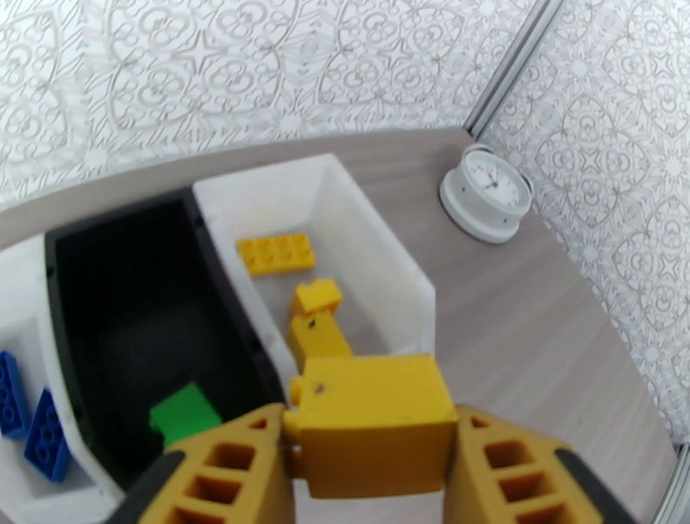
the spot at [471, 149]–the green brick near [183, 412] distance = 429 mm
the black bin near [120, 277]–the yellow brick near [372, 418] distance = 247 mm
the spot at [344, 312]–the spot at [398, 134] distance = 295 mm
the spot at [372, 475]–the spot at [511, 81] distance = 603 mm
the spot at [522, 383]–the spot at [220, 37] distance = 449 mm
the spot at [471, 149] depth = 442 mm
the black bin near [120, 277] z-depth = 230 mm
